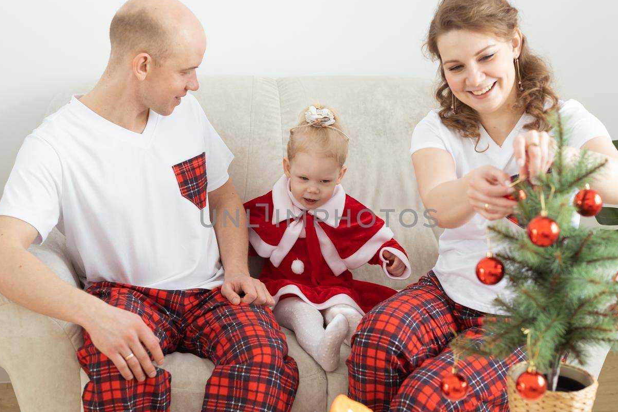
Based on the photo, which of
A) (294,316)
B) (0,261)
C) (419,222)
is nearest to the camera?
(0,261)

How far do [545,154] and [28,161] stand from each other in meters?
1.10

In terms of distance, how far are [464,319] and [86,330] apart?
0.82 m

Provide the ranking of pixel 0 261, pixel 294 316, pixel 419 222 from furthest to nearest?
pixel 419 222 > pixel 294 316 > pixel 0 261

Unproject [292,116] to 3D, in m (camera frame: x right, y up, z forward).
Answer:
(-0.05, 0.26, 2.22)

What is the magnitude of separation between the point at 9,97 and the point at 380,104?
114 centimetres

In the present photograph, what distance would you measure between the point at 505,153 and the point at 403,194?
1.70 ft

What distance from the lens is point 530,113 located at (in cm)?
173

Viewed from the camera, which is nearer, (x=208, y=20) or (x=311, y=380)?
(x=311, y=380)

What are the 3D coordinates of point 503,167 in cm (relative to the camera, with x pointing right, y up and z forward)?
(44, 9, 172)

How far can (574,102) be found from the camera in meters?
1.74

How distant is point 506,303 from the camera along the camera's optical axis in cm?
112

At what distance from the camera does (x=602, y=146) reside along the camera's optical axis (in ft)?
5.15

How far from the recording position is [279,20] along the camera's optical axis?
8.03 ft

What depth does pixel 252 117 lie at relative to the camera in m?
2.19

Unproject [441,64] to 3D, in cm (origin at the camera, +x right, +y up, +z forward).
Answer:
(31, 33, 175)

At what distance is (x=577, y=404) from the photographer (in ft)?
3.68

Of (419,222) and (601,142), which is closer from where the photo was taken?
(601,142)

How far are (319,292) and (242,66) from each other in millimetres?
891

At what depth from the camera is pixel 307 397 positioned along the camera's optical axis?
1.69 metres

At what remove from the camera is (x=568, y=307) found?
109 centimetres

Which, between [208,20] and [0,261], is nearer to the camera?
[0,261]

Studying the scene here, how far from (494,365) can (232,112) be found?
1069 millimetres
